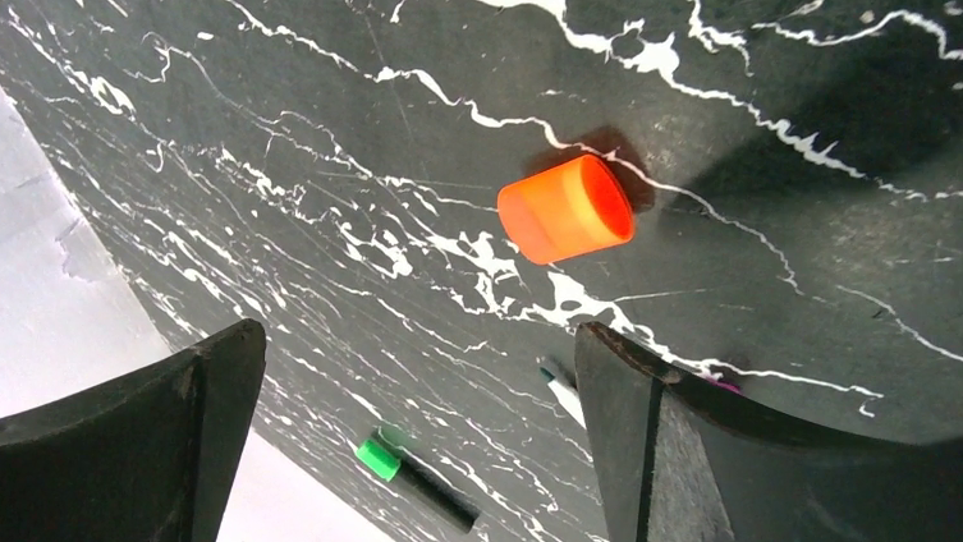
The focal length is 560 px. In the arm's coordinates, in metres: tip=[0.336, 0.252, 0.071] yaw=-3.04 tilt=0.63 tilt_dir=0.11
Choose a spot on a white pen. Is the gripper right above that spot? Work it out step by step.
White pen: at (564, 391)
Going straight down, the gripper lands at: (523, 216)
Error right in the picture: about 0.031 m
Error up in the picture: about -0.077 m
Picture right, in the arm's axes = (cos(yaw), sin(yaw)) = (cos(-3.04), sin(-3.04)) = (-0.995, -0.101)
Picture up, in the arm's axes = (-sin(yaw), cos(yaw)) = (0.101, -0.995)
Move = error right * picture right + error up * picture up = 0.031 * (-0.995, -0.101) + (-0.077) * (0.101, -0.995) = (-0.039, 0.073) m
Goal = tip + move = (0.336, 0.252) + (-0.039, 0.073) = (0.297, 0.325) m
Distance to move = sqrt((-0.039)^2 + 0.073^2) = 0.083 m
Lined up (within 0.02 m)? 0.083 >= 0.02, so no
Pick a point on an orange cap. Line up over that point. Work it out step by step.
Orange cap: at (564, 209)
Going straight down, the gripper lands at: (523, 216)
Error right in the picture: about 0.018 m
Error up in the picture: about 0.024 m
Picture right, in the arm's axes = (cos(yaw), sin(yaw)) = (cos(-3.04), sin(-3.04)) = (-0.995, -0.101)
Picture up, in the arm's axes = (-sin(yaw), cos(yaw)) = (0.101, -0.995)
Move = error right * picture right + error up * picture up = 0.018 * (-0.995, -0.101) + 0.024 * (0.101, -0.995) = (-0.015, -0.026) m
Goal = tip + move = (0.336, 0.252) + (-0.015, -0.026) = (0.321, 0.226) m
Distance to move = sqrt((-0.015)^2 + (-0.026)^2) = 0.030 m
Lined up before moving (within 0.02 m)? 0.030 >= 0.02, so no
